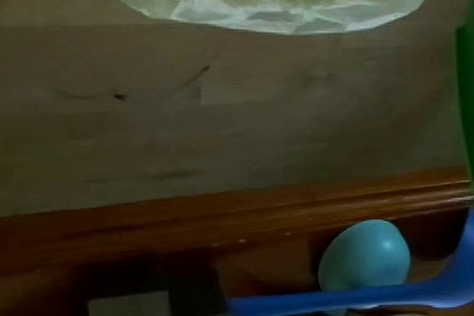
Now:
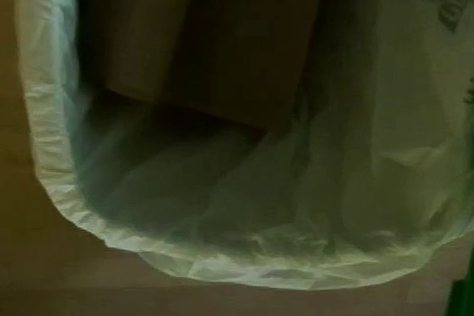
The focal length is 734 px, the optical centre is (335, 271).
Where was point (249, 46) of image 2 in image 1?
out of view
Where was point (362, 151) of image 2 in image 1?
out of view
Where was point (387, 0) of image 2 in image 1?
out of view
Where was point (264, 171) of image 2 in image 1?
out of view
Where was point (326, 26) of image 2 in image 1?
out of view
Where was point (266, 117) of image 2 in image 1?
out of view
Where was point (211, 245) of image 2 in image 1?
out of view
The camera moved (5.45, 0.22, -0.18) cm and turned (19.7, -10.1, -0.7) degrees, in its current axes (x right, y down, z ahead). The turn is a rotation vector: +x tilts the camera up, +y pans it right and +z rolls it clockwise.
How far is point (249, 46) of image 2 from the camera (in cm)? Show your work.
In image 1: out of view, so can't triangulate
Estimated depth: about 38.4 cm
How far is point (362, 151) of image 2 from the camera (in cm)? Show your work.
In image 1: out of view, so can't triangulate
Estimated depth: about 33.9 cm
